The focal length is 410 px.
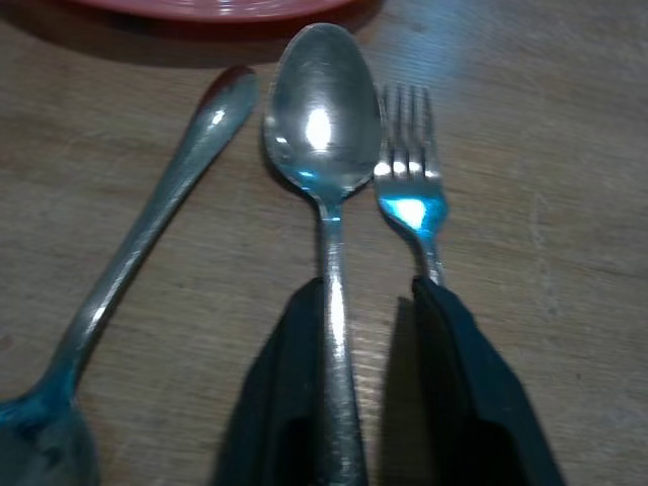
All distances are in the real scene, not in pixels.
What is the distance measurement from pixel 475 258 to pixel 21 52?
0.573 ft

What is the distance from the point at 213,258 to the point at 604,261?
0.409ft

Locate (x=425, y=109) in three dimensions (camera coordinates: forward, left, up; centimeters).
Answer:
(15.7, -3.9, 5.0)

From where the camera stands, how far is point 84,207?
0.119 m

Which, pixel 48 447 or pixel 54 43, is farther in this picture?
pixel 54 43

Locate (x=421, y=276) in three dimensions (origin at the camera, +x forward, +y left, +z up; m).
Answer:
(0.101, -0.024, -0.009)

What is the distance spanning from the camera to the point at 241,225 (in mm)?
122

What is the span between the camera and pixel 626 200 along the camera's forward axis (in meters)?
0.148

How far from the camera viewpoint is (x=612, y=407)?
4.32 inches

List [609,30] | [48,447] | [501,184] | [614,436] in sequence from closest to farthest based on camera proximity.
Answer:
1. [48,447]
2. [614,436]
3. [501,184]
4. [609,30]

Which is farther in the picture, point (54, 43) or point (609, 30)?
point (609, 30)

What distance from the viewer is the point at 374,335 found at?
11.0 centimetres

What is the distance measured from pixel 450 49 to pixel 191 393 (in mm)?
172

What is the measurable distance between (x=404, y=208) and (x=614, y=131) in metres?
0.104

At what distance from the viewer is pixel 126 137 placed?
0.437ft

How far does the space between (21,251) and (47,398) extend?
0.042 metres

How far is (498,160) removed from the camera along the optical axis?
0.149 metres

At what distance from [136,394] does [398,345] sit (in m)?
0.066

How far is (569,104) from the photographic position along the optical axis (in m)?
0.171

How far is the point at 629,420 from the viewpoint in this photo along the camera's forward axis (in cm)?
10.9

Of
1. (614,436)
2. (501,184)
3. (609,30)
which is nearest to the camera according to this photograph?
(614,436)

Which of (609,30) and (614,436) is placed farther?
(609,30)

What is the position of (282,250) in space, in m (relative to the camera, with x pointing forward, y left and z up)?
(0.119, 0.012, -0.003)
